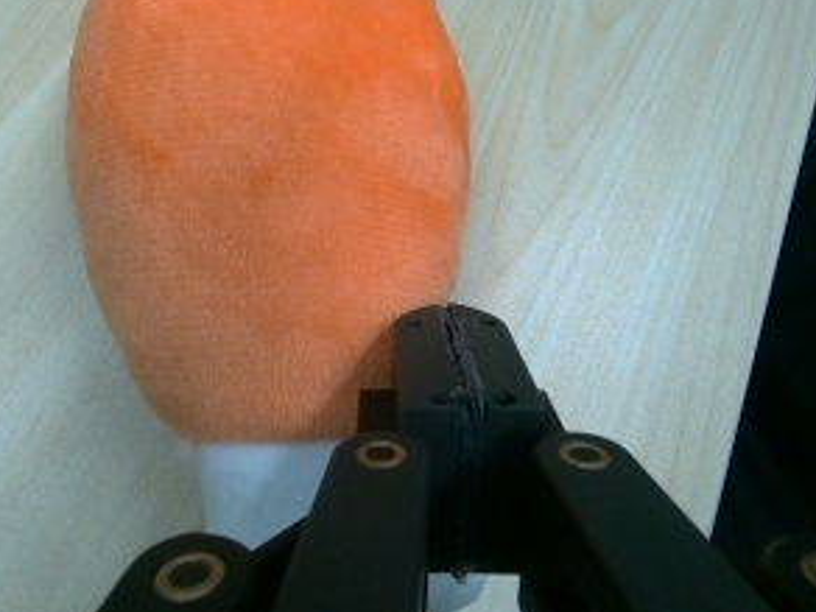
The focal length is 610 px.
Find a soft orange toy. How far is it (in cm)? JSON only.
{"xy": [269, 118], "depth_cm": 9.7}
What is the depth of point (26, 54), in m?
0.14
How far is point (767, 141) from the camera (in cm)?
17.3
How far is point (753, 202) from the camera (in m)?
0.17
